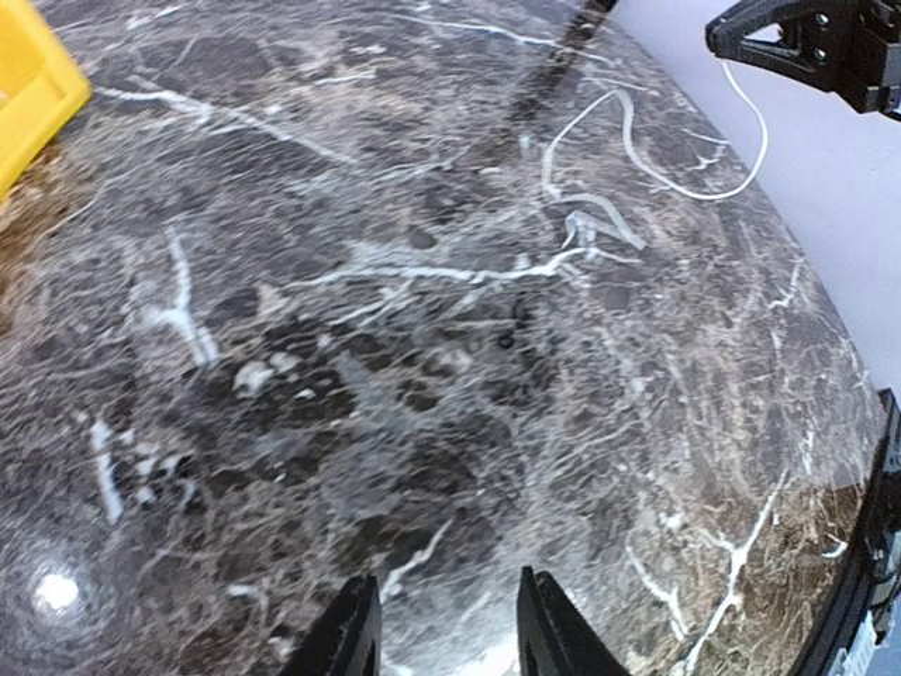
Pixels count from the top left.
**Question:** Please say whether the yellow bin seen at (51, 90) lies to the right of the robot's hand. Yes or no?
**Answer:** no

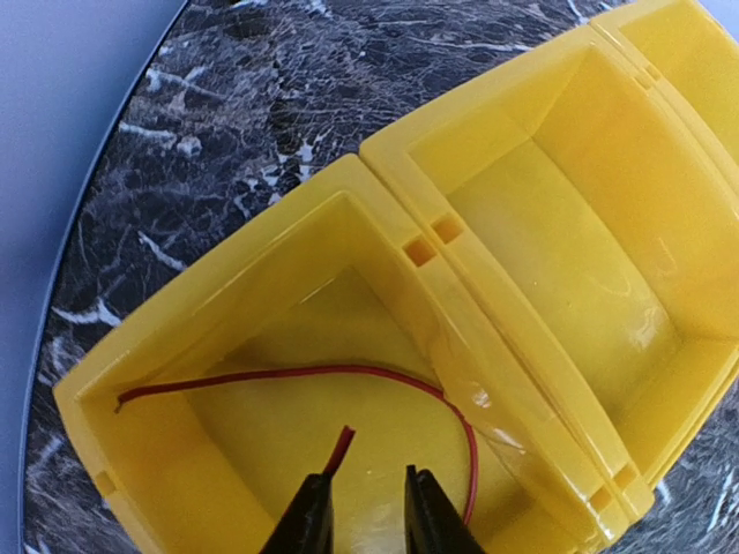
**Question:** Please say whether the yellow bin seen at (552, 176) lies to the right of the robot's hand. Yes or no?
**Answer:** yes

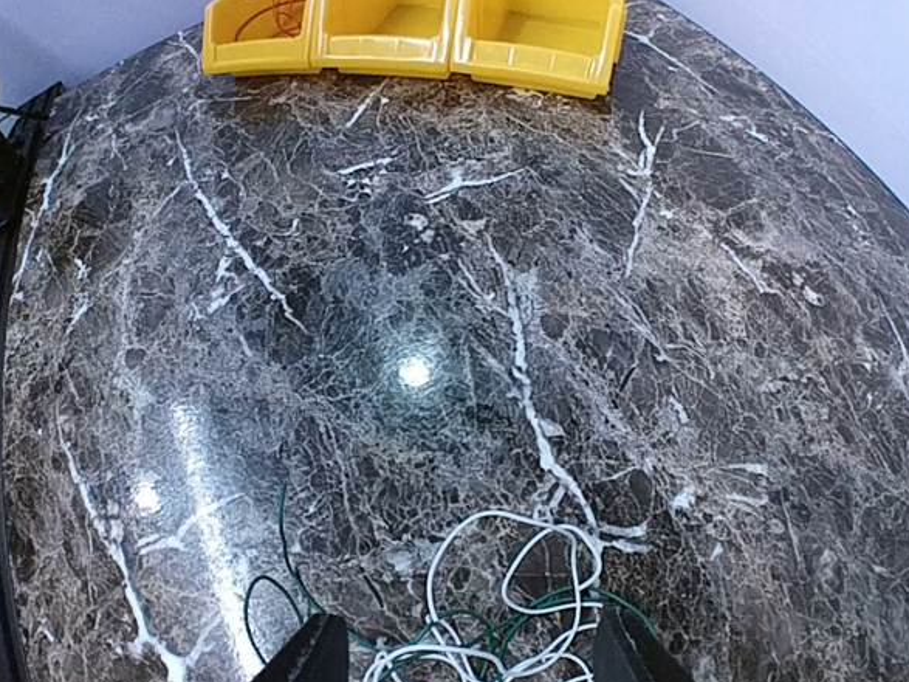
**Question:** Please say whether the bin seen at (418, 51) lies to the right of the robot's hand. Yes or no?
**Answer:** no

